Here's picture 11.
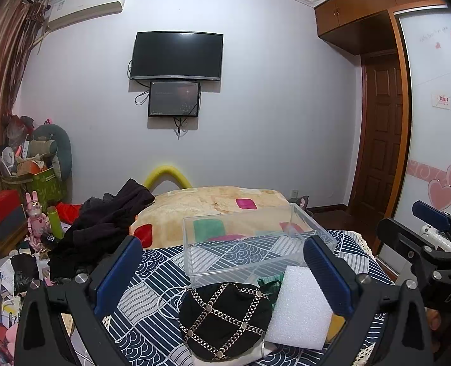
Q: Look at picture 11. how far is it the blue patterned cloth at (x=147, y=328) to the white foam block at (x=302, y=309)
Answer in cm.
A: 22 cm
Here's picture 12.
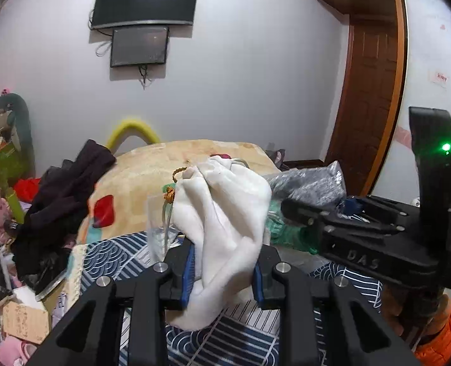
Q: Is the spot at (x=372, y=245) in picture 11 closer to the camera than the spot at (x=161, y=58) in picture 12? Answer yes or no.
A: no
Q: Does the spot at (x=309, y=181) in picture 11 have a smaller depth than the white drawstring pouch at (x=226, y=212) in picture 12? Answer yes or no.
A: no
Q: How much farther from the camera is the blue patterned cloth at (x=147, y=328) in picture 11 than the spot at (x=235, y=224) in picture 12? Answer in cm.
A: 11 cm
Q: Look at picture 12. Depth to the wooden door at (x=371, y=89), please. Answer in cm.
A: 136 cm
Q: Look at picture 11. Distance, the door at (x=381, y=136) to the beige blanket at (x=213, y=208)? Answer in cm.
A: 197 cm
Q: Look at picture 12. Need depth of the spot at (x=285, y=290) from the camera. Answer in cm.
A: 7 cm
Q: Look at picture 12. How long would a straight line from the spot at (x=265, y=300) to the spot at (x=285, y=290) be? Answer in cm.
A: 1 cm
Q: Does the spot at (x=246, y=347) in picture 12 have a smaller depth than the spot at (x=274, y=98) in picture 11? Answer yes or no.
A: yes
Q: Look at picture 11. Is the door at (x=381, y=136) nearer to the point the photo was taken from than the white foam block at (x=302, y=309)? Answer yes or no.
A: no
